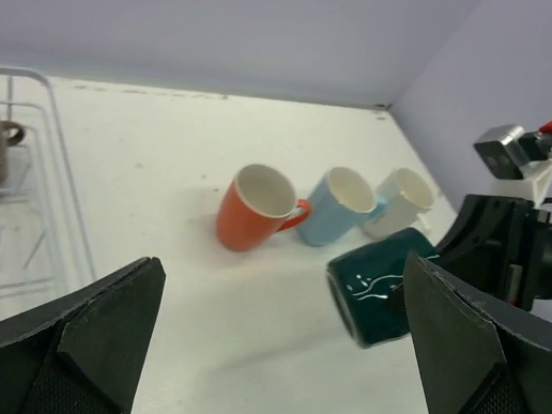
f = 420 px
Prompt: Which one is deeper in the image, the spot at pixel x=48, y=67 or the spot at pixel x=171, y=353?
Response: spot at pixel x=48, y=67

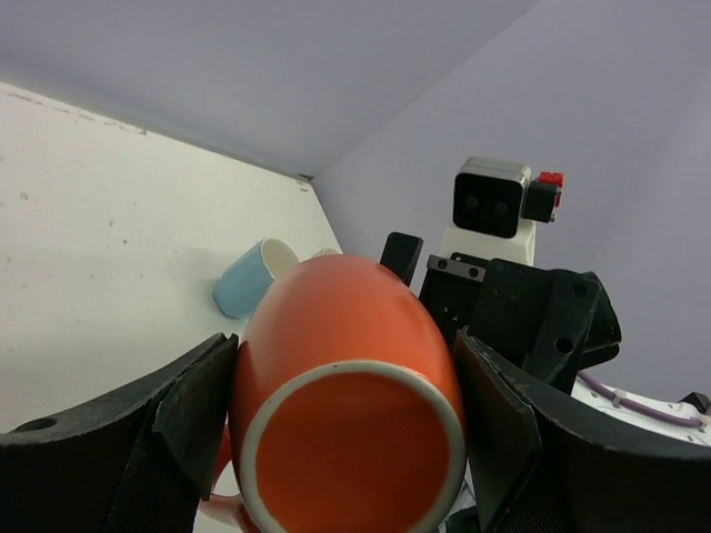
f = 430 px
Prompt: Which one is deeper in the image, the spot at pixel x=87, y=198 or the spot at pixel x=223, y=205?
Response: spot at pixel x=223, y=205

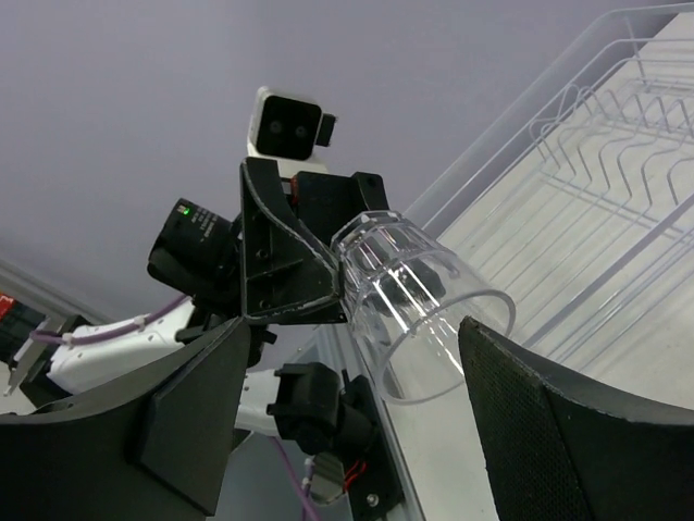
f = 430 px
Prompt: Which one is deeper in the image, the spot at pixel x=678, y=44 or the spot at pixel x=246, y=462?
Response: spot at pixel x=246, y=462

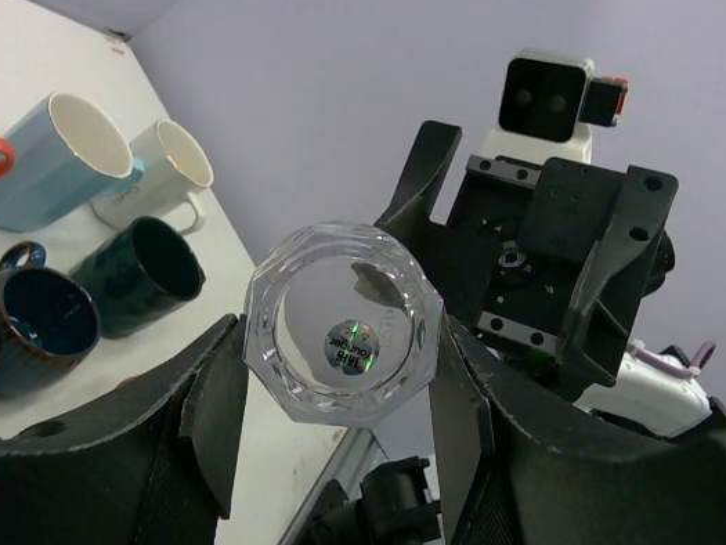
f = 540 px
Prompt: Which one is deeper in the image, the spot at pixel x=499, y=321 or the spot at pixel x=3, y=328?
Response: spot at pixel x=3, y=328

